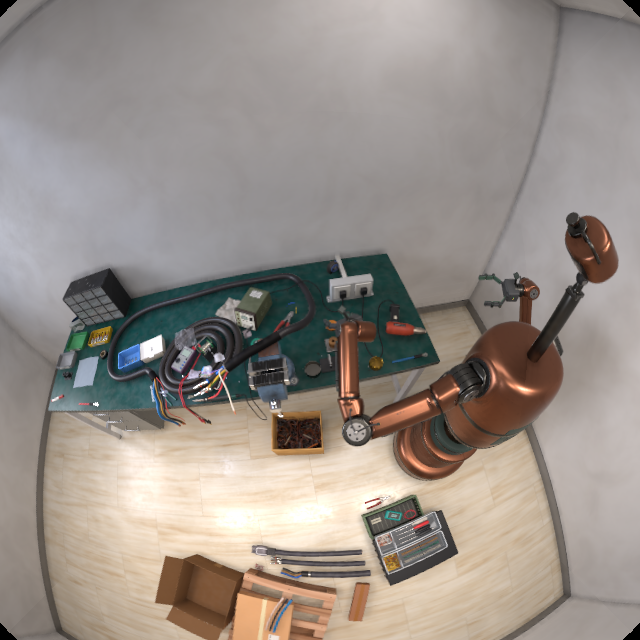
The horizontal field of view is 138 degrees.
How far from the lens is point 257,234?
1.389m

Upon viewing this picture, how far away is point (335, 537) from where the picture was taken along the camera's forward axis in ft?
4.190

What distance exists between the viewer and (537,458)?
54.62 inches

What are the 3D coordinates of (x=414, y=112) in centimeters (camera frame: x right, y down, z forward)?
(45.1, -99.1, 94.1)

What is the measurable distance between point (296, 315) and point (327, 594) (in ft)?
5.498

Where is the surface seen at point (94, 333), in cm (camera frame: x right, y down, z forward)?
(-150.6, 9.0, 132.5)

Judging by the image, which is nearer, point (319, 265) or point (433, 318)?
point (319, 265)

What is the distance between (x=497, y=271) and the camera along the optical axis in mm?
1803

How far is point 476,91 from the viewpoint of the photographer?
82.0cm

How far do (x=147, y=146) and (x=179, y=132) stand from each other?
170 millimetres

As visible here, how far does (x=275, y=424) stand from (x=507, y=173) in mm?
2255

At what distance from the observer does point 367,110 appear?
0.927 m

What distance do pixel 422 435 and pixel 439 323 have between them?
1.254 meters

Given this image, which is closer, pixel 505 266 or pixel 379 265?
pixel 379 265

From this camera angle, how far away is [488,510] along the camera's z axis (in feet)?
4.121

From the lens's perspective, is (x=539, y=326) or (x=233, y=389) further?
(x=539, y=326)

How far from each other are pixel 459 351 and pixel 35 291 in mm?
3511

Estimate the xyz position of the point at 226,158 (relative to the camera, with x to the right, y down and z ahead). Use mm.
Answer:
(-428, -739, 1009)

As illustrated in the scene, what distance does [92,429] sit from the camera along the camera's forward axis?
64.66 inches

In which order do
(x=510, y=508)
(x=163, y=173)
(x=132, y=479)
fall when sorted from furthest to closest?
(x=132, y=479)
(x=510, y=508)
(x=163, y=173)

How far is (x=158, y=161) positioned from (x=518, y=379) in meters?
1.654

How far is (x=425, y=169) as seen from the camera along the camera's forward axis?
3.957 feet

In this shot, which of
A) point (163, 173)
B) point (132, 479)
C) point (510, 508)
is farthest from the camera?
point (132, 479)
